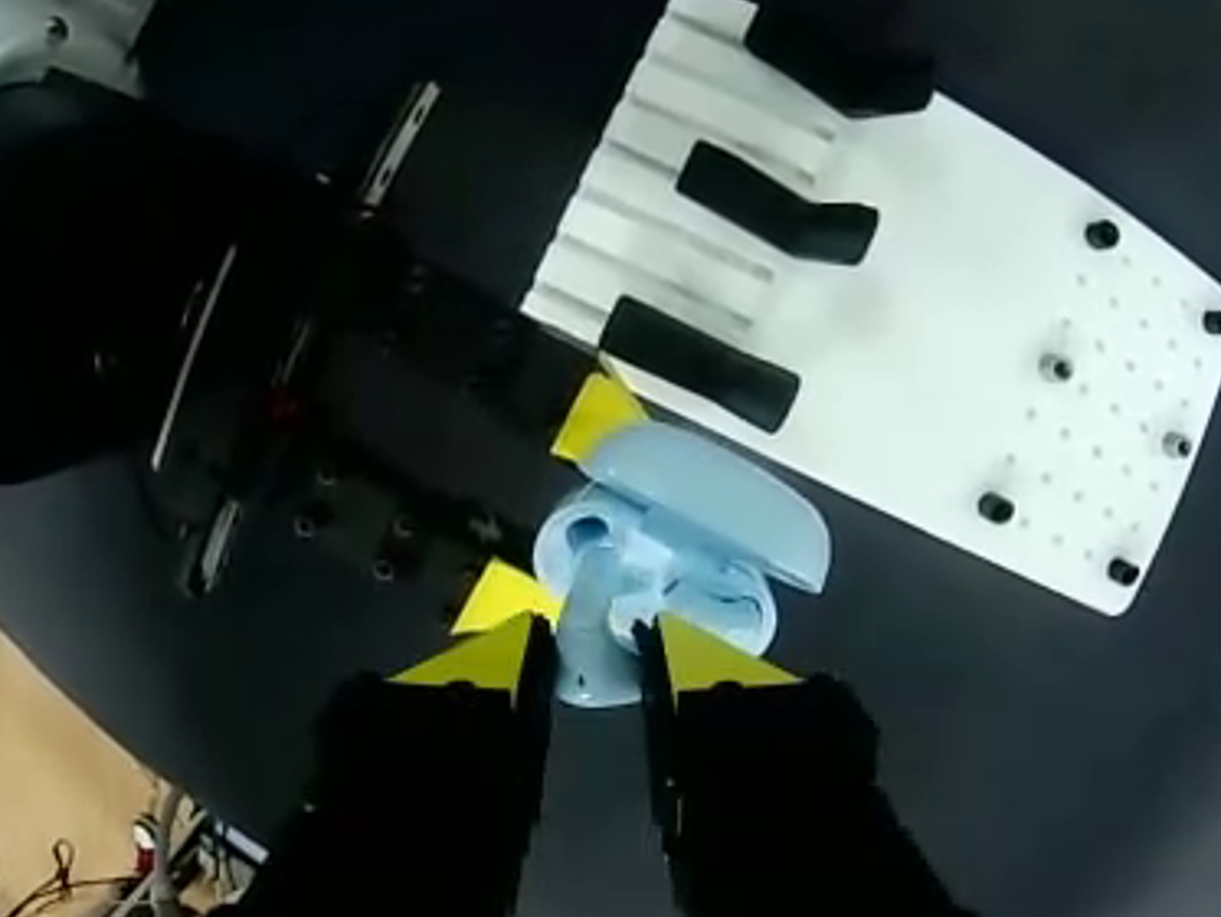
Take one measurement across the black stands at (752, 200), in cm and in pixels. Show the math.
Actual size ≈ 6.5 cm
Opposite edges: (683, 172), (865, 246)
Apparent size = √((865 - 683)² + (246 - 172)²) = 196 px
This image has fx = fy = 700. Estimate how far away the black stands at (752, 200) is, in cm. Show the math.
Depth = focal length × actual size / apparent size = 700 × 6.5 / 196 = 23.2 cm
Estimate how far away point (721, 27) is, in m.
0.243
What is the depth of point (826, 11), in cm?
24.5
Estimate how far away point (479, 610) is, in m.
0.136
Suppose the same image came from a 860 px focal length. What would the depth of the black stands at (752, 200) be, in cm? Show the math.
Depth = focal length × actual size / apparent size = 860 × 6.5 / 196 = 28.5 cm
